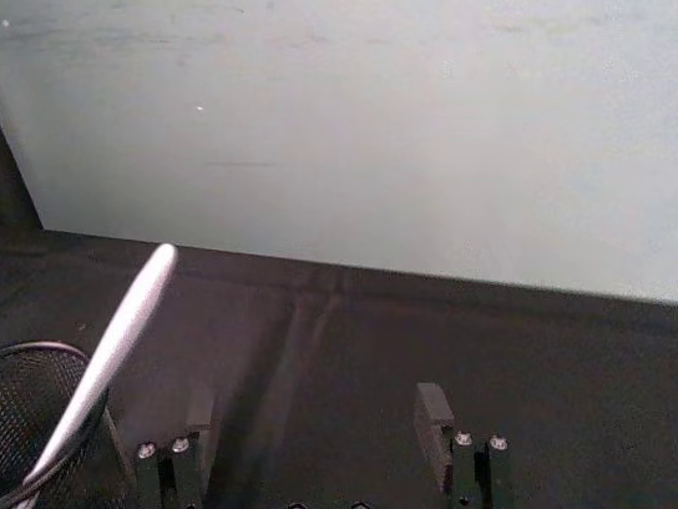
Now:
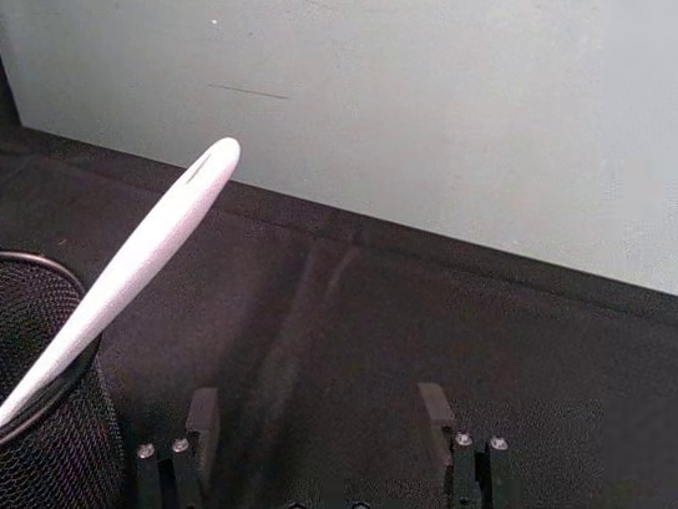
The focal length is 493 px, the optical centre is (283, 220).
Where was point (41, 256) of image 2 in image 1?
[59, 342]
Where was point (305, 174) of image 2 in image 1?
[303, 230]
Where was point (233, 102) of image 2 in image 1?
[227, 176]
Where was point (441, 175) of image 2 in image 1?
[427, 213]
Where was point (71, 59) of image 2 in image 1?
[79, 159]
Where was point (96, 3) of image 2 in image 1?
[95, 108]
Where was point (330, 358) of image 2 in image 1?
[319, 397]
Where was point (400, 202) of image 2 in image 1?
[395, 244]
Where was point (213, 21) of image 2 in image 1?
[198, 108]
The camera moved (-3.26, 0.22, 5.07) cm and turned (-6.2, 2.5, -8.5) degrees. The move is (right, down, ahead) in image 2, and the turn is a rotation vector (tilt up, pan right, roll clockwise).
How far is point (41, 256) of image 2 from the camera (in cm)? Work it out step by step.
Same point in image 1: (59, 342)
Lens distortion: small
Without the rotation = (59, 342) rotated by (6.2, -2.5, 8.5) degrees = (25, 253)
Parallax in x = 25 - 41 = -16 px
Pixels from centre = 25 - 283 = -258 px
Depth = (focal length × move right - pixels from centre × move ahead) / parallax = (493 × (-3.26) - (-258) × 5.07) / (-16) = (-1607.18 - (-1308.06)) / (-16) = -299.12 / (-16) = 18.7 cm
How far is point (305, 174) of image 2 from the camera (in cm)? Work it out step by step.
Same point in image 1: (303, 230)
Lens distortion: small
Without the rotation = (303, 230) rotated by (6.2, -2.5, 8.5) degrees = (284, 178)
Parallax in x = 284 - 305 = -21 px
Pixels from centre = 284 - 283 = 1 px
Depth = (focal length × move right - pixels from centre × move ahead) / parallax = (493 × (-3.26) - 1 × 5.07) / (-21) = (-1607.18 - 5.07) / (-21) = -1612.25 / (-21) = 76.8 cm
